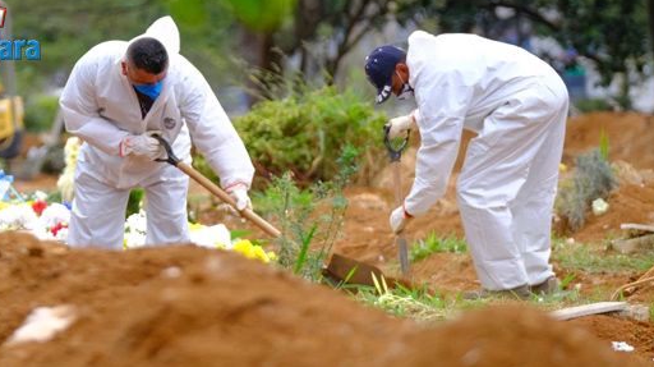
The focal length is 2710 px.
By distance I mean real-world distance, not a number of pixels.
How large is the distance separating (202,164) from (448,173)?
5914 millimetres

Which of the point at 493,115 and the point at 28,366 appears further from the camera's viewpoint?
the point at 493,115

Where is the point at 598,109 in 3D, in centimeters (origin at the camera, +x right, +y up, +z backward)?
(353, 96, -3524)

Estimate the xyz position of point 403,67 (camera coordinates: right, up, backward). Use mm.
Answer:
(403, 617, -14377)

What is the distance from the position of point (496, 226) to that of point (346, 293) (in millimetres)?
980

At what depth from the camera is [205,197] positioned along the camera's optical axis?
2105 cm

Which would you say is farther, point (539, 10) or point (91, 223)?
point (539, 10)

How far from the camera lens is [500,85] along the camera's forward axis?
566 inches

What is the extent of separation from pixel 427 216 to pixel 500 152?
19.3 feet

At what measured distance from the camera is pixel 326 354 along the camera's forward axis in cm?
731

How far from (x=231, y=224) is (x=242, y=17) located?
15194mm

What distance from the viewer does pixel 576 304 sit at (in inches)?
536

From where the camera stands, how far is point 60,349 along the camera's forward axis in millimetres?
7962

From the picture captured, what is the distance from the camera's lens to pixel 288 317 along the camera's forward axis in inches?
300

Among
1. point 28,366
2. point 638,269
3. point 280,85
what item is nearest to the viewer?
point 28,366

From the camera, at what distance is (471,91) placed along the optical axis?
14.1 metres

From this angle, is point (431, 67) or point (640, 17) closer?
point (431, 67)

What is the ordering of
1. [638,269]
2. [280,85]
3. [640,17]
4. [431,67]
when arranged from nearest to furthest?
[431,67], [638,269], [280,85], [640,17]

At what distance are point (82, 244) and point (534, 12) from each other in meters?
18.8

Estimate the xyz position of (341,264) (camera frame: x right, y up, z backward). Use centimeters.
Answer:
(8, -44, -1466)

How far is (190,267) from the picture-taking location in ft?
28.5

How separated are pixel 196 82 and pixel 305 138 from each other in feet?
24.2

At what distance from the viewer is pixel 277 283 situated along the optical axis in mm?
8299
